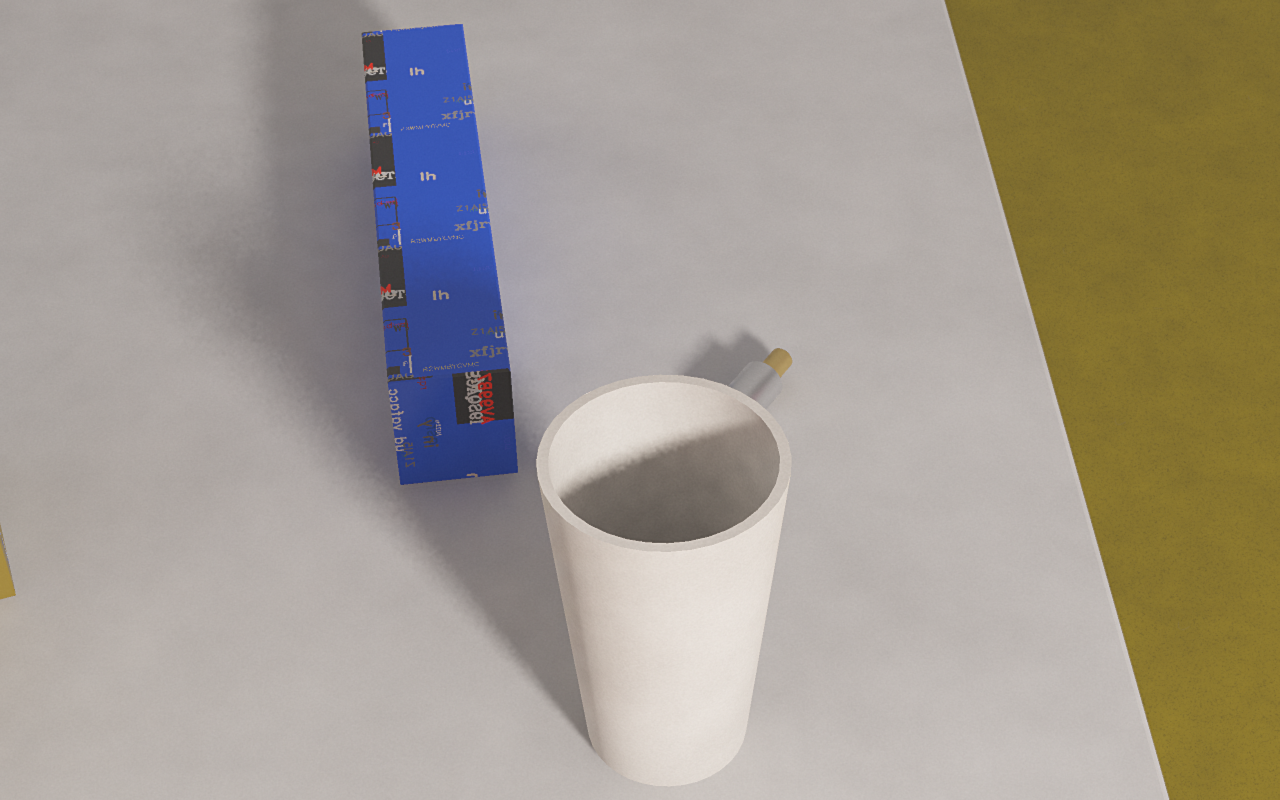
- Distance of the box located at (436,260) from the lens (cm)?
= 73.2
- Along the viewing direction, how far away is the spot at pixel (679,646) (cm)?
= 57.8
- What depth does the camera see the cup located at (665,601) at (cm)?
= 56.3
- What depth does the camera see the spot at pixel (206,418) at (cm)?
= 74.4
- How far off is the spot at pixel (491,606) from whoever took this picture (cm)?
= 67.9
